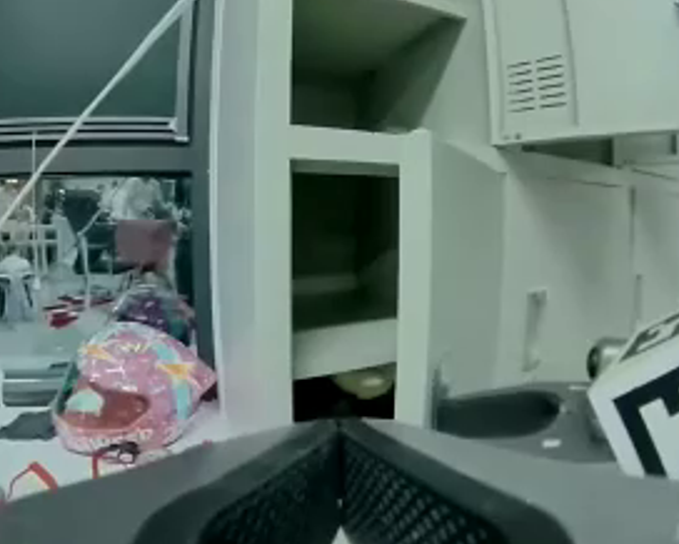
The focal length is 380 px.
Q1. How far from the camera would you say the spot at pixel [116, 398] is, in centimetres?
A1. 67.2

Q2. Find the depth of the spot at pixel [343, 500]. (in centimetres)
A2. 10.6

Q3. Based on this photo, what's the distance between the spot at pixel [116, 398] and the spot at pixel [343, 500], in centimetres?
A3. 74.1

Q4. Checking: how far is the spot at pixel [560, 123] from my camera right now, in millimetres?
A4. 356

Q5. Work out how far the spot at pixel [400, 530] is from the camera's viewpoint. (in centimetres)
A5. 8.5

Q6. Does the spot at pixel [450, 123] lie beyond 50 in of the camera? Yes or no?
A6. no

